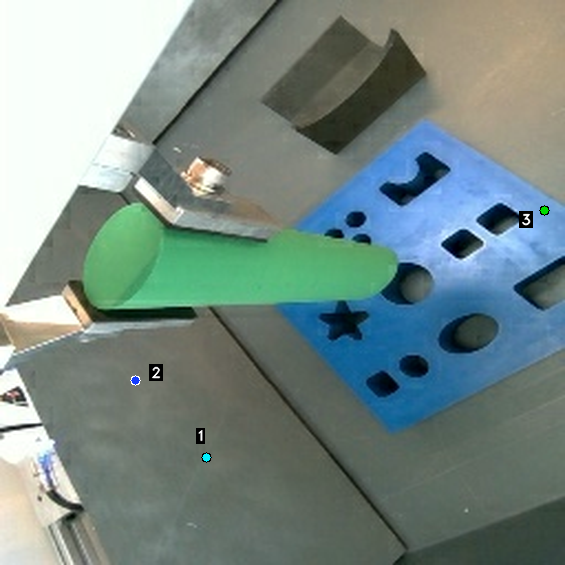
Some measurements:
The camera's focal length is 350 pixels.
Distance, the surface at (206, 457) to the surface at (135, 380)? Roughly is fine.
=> Just about 12 cm.
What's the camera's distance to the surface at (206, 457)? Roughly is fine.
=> 41 cm or so.
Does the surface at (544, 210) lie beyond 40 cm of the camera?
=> No
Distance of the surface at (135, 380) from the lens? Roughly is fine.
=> About 45 cm from the camera.
